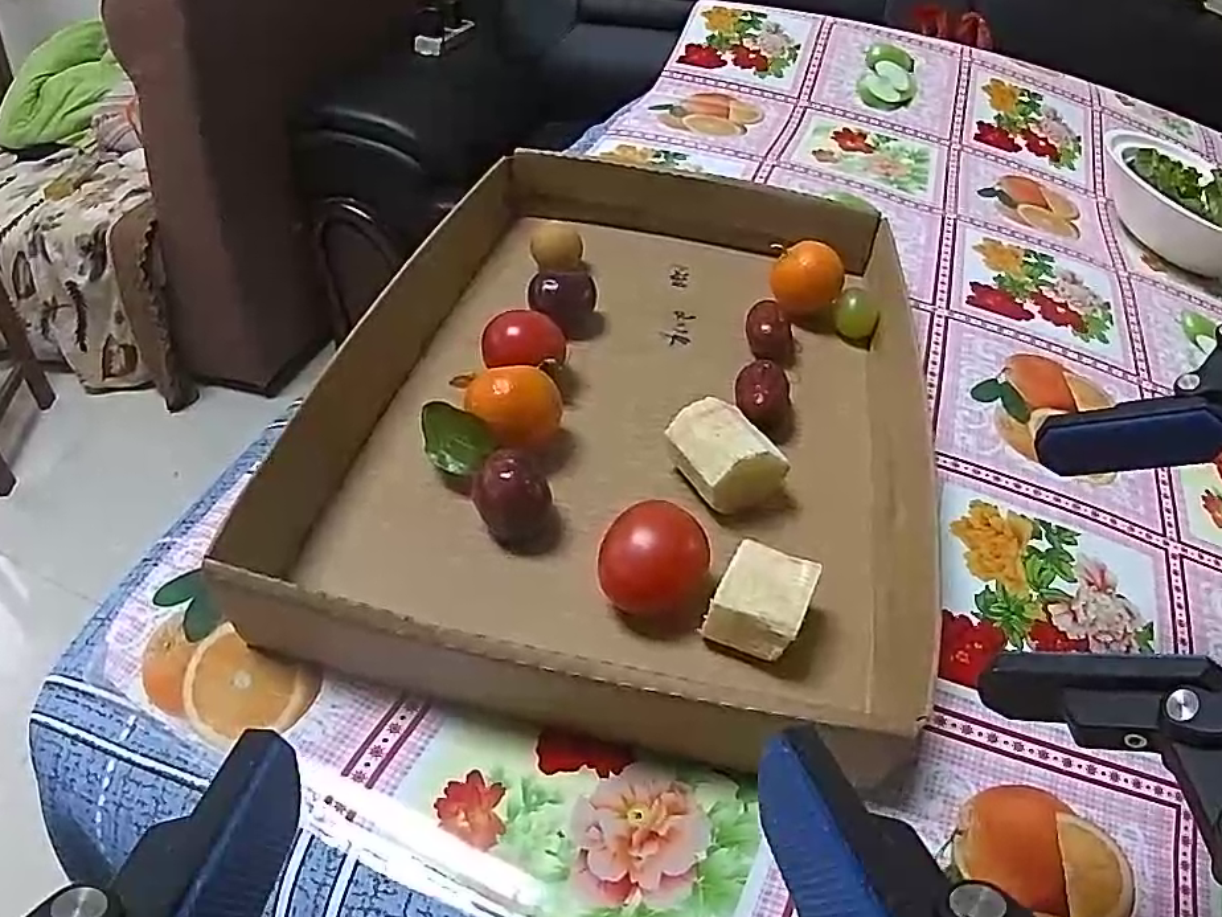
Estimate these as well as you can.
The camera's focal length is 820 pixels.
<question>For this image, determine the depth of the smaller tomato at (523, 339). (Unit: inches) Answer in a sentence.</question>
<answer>In camera coordinates, the smaller tomato at (523, 339) has a depth of 11.5 inches.</answer>
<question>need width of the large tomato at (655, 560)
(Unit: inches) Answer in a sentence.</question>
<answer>A grasp on the large tomato at (655, 560) requires a jaw opening of about 1.3 inches.</answer>
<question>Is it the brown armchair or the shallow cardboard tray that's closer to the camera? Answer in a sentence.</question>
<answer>Between the brown armchair and the shallow cardboard tray, the one that comes first in depth is the shallow cardboard tray.</answer>
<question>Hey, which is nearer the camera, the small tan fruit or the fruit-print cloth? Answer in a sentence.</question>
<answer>Of the small tan fruit and the fruit-print cloth, the camera is closer to the fruit-print cloth.</answer>
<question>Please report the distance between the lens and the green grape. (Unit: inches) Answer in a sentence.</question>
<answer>The camera sees the green grape at a depth of 12.8 inches.</answer>
